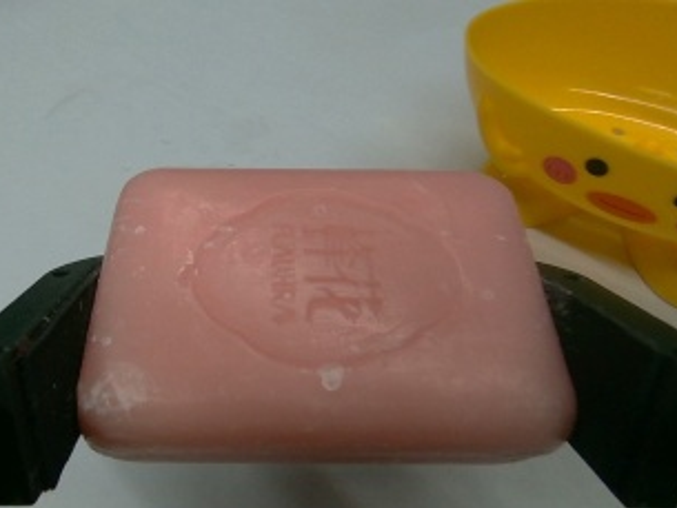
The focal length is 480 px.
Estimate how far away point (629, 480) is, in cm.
6.7
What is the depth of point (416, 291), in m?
0.077
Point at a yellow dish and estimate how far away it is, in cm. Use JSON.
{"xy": [602, 78], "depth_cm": 16.5}
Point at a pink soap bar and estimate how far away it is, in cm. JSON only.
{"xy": [322, 327], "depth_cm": 7.4}
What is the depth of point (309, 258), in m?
0.080
